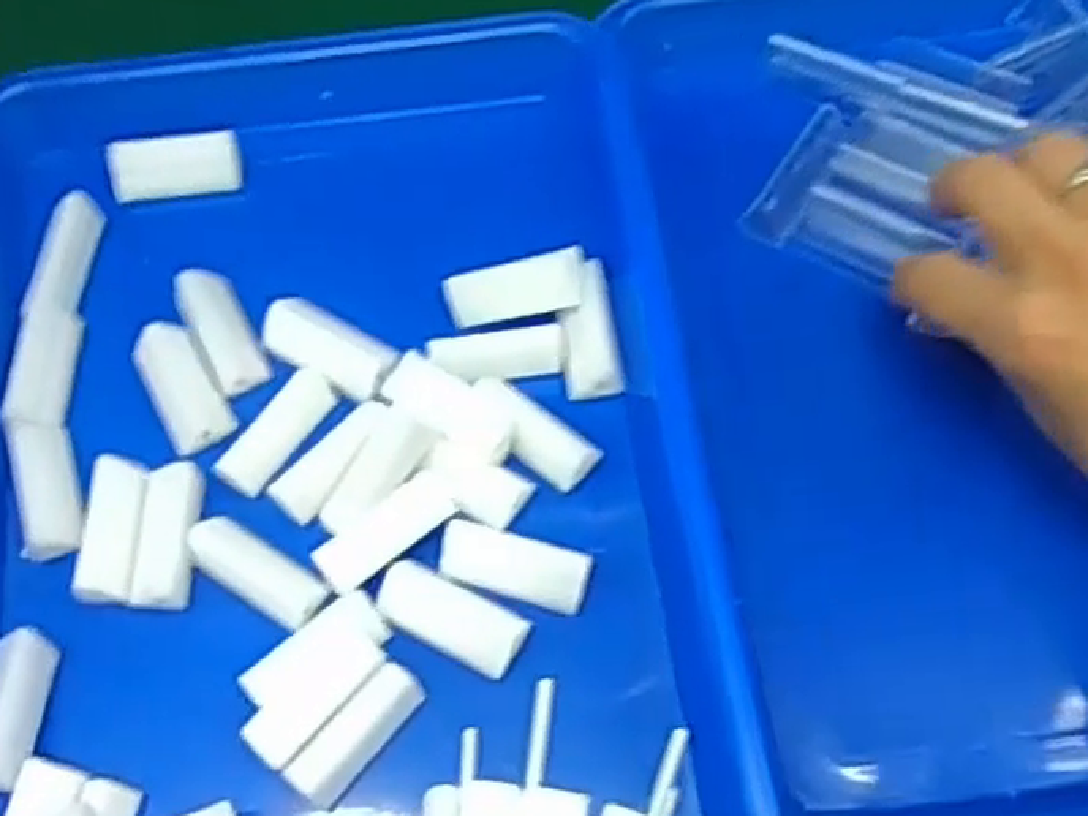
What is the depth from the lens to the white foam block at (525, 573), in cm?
36.9
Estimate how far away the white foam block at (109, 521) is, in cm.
38.1
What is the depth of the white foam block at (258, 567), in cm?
37.7
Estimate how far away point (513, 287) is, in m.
0.40
